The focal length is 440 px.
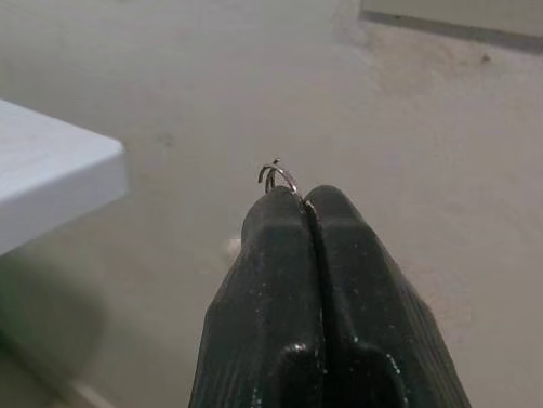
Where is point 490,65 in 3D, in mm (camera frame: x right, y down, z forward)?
(127, -81, 254)

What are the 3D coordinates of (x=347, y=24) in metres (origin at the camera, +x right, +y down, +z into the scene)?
(0.051, -0.121, 0.290)

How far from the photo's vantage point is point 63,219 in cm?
29.5

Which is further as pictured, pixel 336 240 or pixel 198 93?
pixel 198 93

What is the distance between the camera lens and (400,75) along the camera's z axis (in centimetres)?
28.4

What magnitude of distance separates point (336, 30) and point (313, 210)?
246mm

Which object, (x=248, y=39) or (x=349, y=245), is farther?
(x=248, y=39)

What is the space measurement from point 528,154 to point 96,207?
0.935 ft

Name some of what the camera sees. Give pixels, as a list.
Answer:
- key ring [278, 175]

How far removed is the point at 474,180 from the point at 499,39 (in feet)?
0.284

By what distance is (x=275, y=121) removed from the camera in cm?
35.3

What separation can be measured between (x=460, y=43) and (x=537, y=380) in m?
0.236

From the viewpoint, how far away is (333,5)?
0.291m

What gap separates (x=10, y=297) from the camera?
0.868 meters

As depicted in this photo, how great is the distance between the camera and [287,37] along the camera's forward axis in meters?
0.319

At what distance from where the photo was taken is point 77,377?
83.2cm

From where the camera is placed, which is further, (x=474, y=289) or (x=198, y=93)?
(x=198, y=93)

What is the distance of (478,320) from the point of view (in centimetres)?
32.1
